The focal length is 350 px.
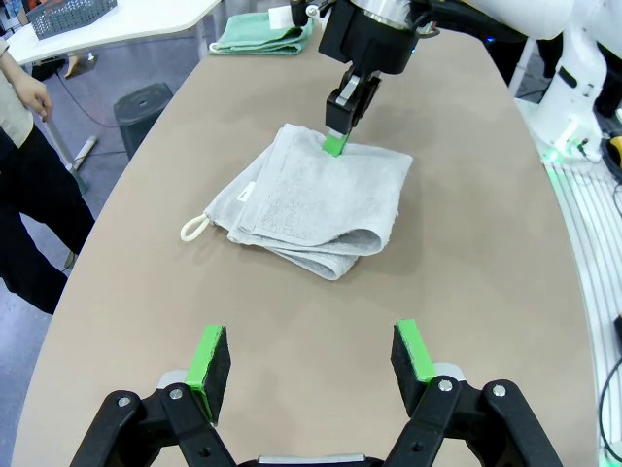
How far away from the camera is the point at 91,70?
239.0 centimetres

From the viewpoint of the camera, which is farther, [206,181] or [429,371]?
[206,181]

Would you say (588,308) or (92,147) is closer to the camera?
(588,308)

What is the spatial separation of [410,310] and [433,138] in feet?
0.87

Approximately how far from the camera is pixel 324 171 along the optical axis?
1.360ft

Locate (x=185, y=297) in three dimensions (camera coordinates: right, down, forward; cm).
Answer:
(-12.3, 5.6, 33.2)

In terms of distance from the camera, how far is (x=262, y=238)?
369 millimetres

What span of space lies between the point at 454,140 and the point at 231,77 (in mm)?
382

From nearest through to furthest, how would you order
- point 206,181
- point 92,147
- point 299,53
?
1. point 206,181
2. point 299,53
3. point 92,147

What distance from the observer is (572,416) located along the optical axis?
0.823 feet

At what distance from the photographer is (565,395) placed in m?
0.27

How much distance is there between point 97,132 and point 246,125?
6.342ft

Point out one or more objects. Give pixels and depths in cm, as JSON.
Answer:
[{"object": "towel", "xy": [311, 198], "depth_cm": 39.7}]

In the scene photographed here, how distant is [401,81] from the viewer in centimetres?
55.2

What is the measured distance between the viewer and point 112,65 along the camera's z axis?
2.40m

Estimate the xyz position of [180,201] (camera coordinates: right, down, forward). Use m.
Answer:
(-0.154, -0.046, 0.399)

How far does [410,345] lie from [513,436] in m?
0.05

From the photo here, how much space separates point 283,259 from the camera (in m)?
0.36
